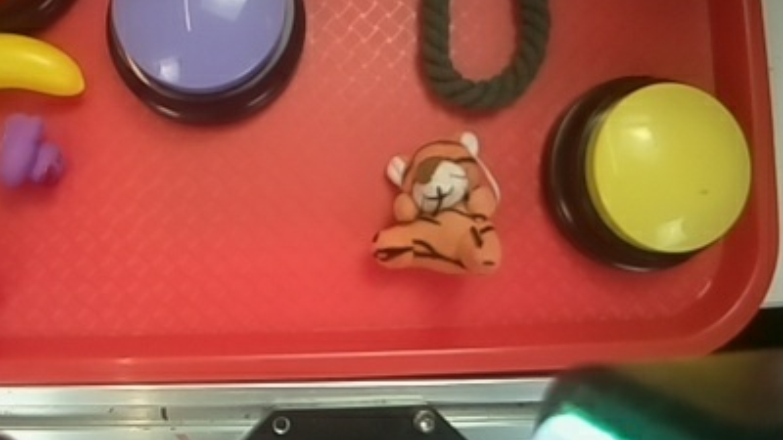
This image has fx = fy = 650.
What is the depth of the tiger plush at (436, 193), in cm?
27.6
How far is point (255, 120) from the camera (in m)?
0.290
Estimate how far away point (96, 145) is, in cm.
28.8
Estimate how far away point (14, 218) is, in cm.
28.6
